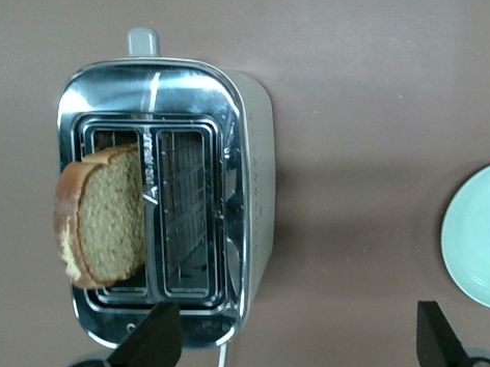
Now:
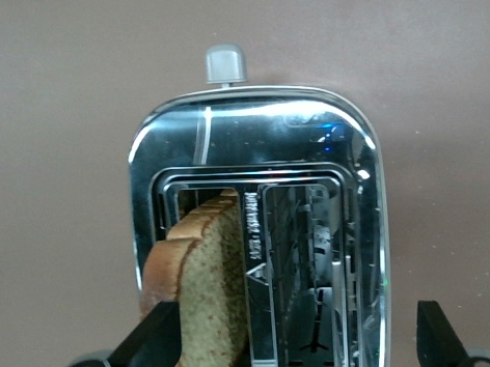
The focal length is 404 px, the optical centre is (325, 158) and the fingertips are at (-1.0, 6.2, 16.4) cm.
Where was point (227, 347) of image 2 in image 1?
[129, 254]
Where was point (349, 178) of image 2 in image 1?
[219, 127]
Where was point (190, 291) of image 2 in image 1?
[94, 198]
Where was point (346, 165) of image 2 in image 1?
[216, 117]
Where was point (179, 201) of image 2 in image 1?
[95, 139]
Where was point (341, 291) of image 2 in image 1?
[211, 212]
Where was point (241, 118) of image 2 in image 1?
[141, 79]
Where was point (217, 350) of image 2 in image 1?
[118, 252]
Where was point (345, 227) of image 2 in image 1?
[216, 164]
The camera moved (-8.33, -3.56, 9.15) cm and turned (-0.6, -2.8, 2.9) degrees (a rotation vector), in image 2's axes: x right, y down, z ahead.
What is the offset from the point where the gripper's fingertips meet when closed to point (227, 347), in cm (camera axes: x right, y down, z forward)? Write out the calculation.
Same point in image 1: (129, 254)
Lens distortion: small
Corrected for the turn = (129, 254) rotated by (0.6, 2.8, -2.9) degrees = (158, 257)
Parallax in y = 257 - 347 = -90 px
Pixels from centre = 257 - 158 = 99 px
Depth = (focal length * move down - pixels from centre * move ahead) / parallax = (404 * (-3.56) - 99 * 9.15) / (-90) = (-1438.24 - 905.85) / (-90) = -2344.09 / (-90) = 26.0 cm
Right of the camera: about -6.4 cm
Down from the camera: about 12.4 cm
Offset = (right, down, depth) - fingertips = (-6.4, 12.4, 26.0) - (-1.0, 6.2, 16.4) = (-5.4, 6.2, 9.6) cm
Is that point where the fingertips would close? no
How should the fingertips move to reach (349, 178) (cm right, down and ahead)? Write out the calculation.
Same point in image 1: (219, 127)
Lens distortion: small
Corrected for the turn = (219, 127) rotated by (0.6, 2.8, -2.9) degrees = (238, 128)
Parallax in x = 238 - 349 = -111 px
Pixels from centre = 238 - 325 = -87 px
Depth = (focal length * move right - pixels from centre * move ahead) / parallax = (404 * (-8.33) - (-87) * 9.15) / (-111) = (-3365.32 - (-796.05)) / (-111) = -2569.27 / (-111) = 23.1 cm
Right of the camera = (x - centre x) * depth / focal length = (349 - 325) * 23.1 / 404 = 1.4 cm
Down from the camera = (y - centre y) * depth / focal length = (178 - 158) * 23.1 / 404 = 1.1 cm
Offset = (right, down, depth) - fingertips = (1.4, 1.1, 23.1) - (-1.0, 6.2, 16.4) = (2.4, -5.1, 6.7) cm
Is that point where the fingertips would close? no
